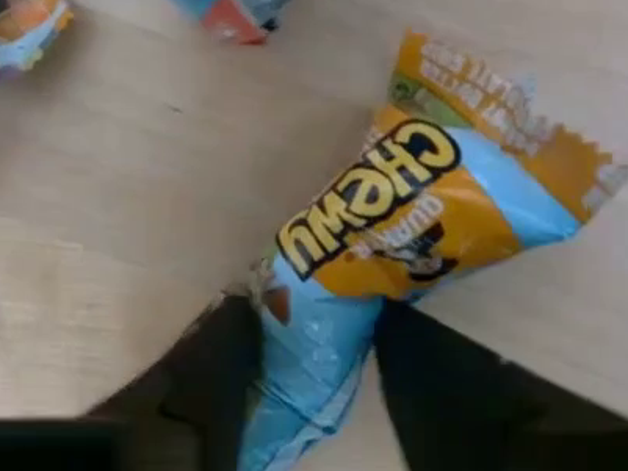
- viewer distance to the surface at <368, 50>: 3.6in.
- viewer distance to the surface at <207, 104>: 3.6in.
- the surface at <267, 282> depth: 3.5in.
- Euclidean the surface at <207, 104>–the surface at <368, 50>: 1.2in.
